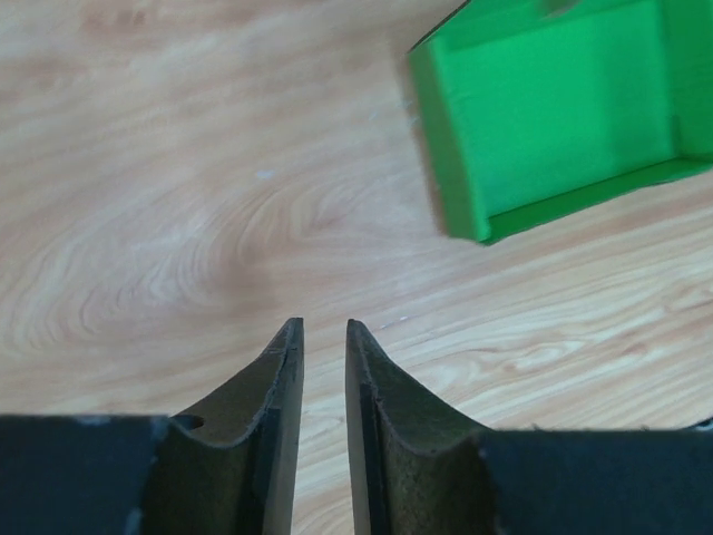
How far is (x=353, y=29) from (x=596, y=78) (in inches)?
4.53

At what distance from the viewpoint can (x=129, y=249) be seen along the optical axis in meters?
0.191

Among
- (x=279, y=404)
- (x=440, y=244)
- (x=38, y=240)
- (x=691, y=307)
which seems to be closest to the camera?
(x=279, y=404)

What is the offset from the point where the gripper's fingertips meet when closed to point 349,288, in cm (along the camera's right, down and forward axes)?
(0.7, -1.0, 6.7)

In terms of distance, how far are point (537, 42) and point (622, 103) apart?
5.2cm

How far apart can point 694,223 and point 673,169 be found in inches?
1.57

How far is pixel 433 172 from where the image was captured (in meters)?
0.216

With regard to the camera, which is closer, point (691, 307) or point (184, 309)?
point (184, 309)

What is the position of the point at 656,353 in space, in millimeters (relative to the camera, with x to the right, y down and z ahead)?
(159, 46, 263)

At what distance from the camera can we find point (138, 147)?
0.608 ft

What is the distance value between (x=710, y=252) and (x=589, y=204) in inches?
3.52

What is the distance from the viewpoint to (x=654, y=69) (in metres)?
0.233

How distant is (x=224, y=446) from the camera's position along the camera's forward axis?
0.041m

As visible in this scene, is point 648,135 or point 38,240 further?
point 648,135

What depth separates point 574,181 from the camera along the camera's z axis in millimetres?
233

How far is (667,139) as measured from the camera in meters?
0.241

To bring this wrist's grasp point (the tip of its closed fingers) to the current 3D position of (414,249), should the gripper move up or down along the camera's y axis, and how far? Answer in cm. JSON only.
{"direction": "up", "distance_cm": 2.7}

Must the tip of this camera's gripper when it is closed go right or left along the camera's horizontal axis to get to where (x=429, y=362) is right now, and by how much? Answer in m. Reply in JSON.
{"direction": "right", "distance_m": 0.045}

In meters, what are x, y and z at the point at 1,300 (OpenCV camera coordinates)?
(-0.141, 0.013, 0.182)

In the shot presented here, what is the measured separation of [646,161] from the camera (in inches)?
9.47

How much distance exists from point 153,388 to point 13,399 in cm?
5.6

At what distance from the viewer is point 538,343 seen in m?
0.245

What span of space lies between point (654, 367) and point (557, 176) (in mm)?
121

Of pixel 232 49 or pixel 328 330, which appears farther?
pixel 328 330

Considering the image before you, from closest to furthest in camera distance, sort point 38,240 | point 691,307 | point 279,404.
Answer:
point 279,404
point 38,240
point 691,307

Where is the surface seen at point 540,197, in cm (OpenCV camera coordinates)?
(8.5, -3.2, 23.0)

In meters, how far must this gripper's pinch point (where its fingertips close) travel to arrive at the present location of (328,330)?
0.069
